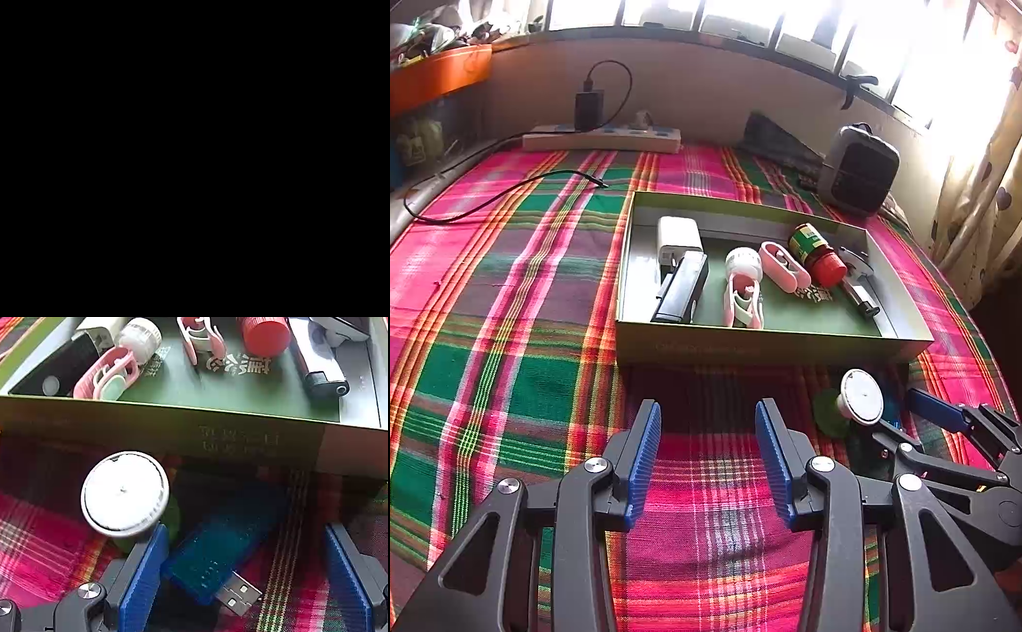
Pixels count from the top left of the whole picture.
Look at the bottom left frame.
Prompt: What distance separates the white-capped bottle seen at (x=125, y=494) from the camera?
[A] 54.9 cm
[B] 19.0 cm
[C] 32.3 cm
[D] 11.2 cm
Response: D

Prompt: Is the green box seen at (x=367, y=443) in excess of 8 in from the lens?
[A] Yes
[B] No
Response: B

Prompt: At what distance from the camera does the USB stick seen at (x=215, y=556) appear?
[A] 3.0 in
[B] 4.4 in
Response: B

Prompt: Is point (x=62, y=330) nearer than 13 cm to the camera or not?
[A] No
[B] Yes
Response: A

